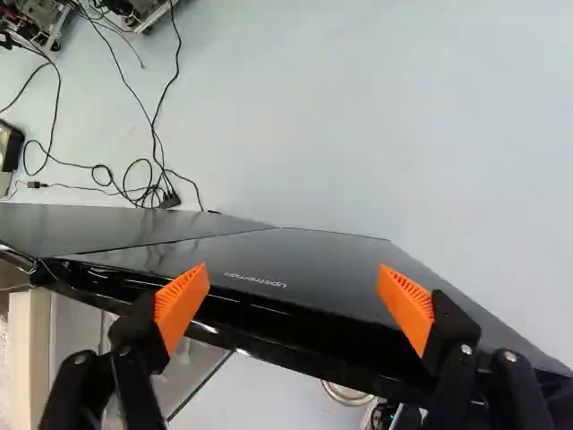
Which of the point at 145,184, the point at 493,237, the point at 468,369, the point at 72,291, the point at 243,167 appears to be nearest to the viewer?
the point at 468,369

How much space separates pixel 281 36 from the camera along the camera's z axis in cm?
97.2

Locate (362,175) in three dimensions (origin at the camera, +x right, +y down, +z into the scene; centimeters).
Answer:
(27.9, -20.9, 89.6)

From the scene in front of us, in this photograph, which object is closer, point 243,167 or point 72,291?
point 72,291

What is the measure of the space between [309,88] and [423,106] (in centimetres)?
47.3

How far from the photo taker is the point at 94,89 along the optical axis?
4.440 feet

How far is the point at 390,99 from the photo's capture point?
85.3 centimetres

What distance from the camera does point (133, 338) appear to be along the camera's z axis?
0.341 ft

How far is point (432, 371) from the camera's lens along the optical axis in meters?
0.112

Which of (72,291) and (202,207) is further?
(202,207)

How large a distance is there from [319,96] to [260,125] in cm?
29.6

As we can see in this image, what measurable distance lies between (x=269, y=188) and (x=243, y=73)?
0.582m

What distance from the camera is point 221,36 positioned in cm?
106.2

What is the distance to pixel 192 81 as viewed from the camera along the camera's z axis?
3.695 ft

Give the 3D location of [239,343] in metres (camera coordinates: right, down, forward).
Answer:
(-0.044, 0.093, 0.168)

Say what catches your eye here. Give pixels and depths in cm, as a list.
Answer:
- pale floor (358, 116): 89.1 cm

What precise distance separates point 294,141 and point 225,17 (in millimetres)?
756

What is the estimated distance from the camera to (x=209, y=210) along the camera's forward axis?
1130 millimetres
